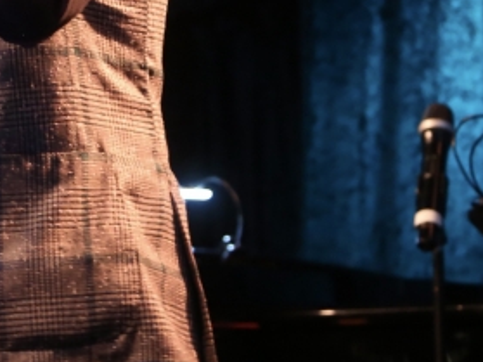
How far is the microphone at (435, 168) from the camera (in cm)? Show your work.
Edges: (437, 102), (430, 251)
True size parallel to the image plane ≈ 29.6 cm
Size in pixels = √((437 − 430)² + (251 − 102)²) = 149 px
Focal length ≈ 1820 px
Depth = focal length × true size / size in pixels = 1820 × 29.6 / 149 = 361.6 cm
